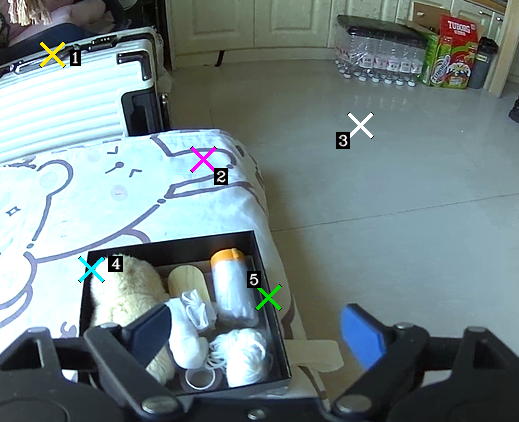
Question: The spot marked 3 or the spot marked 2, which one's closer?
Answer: The spot marked 2 is closest.

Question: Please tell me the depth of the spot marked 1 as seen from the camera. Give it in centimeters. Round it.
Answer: The camera is 53 cm from the spot marked 1.

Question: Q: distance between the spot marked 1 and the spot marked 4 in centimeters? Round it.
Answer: Just about 49 cm.

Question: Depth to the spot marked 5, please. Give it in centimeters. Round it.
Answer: That's 32 cm.

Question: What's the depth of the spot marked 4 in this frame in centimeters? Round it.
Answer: About 34 cm from the camera.

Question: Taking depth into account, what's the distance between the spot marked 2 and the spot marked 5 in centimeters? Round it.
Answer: Approximately 33 cm.

